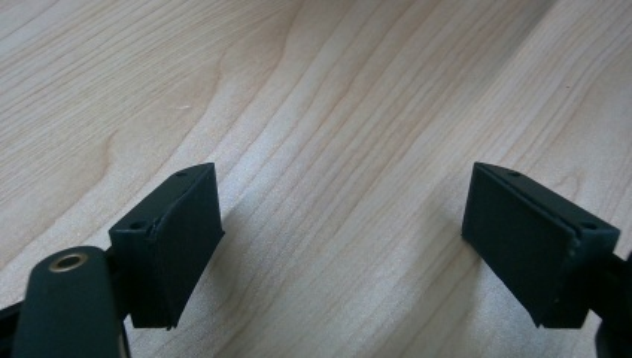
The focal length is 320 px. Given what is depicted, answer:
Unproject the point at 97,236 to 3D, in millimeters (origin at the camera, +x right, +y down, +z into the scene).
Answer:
(-70, 18, 103)

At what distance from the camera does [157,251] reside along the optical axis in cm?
6.1

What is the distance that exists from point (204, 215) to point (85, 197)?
0.06m

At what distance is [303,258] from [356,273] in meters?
0.02

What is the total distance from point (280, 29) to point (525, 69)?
0.10m

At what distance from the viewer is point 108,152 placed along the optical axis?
116mm

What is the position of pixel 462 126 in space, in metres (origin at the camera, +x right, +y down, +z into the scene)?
(0.055, -0.020, 0.120)

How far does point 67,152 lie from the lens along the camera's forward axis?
0.12m

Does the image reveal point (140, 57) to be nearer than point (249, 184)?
No

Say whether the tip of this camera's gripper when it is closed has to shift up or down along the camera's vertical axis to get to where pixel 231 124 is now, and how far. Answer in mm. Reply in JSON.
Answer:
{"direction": "up", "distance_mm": 22}

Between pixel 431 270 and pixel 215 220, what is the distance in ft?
0.21

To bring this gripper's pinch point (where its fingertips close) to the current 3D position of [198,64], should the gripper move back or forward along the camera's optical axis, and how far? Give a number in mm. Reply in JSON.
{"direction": "forward", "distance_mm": 23}

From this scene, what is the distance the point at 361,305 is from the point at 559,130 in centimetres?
9.8

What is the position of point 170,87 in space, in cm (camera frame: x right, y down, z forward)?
(-5.8, -3.7, 12.9)

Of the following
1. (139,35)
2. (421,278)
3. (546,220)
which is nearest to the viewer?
(546,220)

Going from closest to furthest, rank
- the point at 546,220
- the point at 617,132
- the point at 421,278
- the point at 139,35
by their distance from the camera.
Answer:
1. the point at 546,220
2. the point at 421,278
3. the point at 617,132
4. the point at 139,35

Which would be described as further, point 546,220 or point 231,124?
point 231,124

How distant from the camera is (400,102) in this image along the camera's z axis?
0.12m

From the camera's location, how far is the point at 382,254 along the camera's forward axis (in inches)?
3.92

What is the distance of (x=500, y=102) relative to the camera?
125mm

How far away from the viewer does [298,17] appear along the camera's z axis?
0.15m

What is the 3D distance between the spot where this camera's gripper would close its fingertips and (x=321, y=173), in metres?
0.009

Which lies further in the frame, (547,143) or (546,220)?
(547,143)

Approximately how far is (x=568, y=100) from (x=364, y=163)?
0.09m

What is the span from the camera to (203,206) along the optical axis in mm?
80

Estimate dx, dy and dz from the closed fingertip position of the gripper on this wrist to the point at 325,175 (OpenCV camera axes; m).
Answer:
(-0.007, -0.003, 0.000)

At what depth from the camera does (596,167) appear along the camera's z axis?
11.2cm
